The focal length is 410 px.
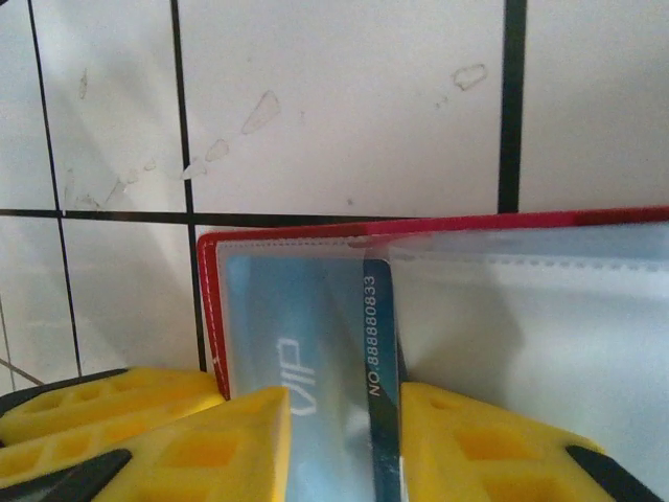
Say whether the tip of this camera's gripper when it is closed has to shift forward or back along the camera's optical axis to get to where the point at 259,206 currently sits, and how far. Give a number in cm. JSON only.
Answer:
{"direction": "forward", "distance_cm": 2.5}

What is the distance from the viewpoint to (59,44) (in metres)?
0.169

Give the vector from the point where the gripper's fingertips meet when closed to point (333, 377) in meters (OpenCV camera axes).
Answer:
(-0.002, -0.005, 0.006)

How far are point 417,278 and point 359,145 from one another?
3.5cm

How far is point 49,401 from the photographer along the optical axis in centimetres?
13.1

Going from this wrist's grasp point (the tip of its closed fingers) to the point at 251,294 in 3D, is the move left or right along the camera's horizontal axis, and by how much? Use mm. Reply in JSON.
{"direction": "left", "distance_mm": 24}

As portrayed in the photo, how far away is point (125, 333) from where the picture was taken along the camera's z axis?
173 millimetres

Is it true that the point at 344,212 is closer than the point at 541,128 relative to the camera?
No

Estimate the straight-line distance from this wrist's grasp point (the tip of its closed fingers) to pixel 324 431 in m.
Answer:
0.015

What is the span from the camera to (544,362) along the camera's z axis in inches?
2.83

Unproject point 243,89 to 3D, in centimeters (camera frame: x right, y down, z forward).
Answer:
(-2.6, -4.7, 11.5)

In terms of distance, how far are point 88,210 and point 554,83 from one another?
0.178 meters

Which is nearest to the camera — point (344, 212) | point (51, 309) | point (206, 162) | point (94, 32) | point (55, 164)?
point (344, 212)

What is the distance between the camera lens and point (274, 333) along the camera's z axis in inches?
4.26

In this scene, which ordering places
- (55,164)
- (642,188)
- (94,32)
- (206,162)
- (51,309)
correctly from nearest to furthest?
1. (642,188)
2. (206,162)
3. (94,32)
4. (55,164)
5. (51,309)

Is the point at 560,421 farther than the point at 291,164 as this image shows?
No

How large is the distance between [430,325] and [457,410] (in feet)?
0.055

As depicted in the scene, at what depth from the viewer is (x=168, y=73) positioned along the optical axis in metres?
0.133

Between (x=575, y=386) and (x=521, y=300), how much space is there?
0.017 m

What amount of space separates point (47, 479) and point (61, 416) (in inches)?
1.23

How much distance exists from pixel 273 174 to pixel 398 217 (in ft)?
0.129

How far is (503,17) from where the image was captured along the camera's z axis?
7.6 centimetres

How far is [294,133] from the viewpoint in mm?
108

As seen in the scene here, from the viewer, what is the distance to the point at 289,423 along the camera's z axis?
0.304 feet

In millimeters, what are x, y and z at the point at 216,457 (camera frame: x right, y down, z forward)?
(-21, 36, 73)

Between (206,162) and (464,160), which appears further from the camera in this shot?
(206,162)

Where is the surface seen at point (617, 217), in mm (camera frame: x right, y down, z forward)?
(48, -7, 70)
